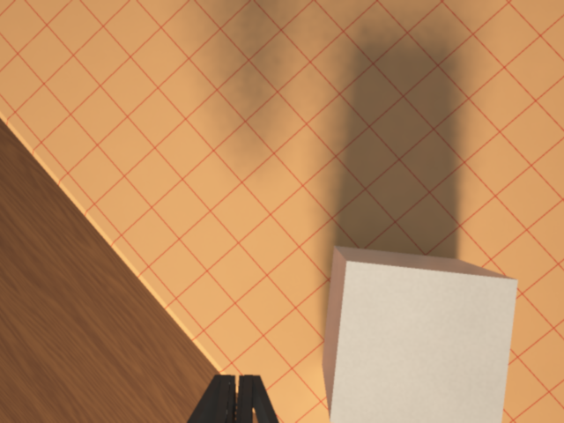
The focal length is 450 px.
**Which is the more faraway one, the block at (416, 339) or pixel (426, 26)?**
pixel (426, 26)

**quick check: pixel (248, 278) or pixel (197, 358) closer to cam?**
pixel (248, 278)

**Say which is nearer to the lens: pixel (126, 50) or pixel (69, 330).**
pixel (126, 50)

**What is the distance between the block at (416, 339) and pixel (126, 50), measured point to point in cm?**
11.0 cm

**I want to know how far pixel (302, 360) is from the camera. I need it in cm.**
13.1 cm

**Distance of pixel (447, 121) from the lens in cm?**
12.8 cm

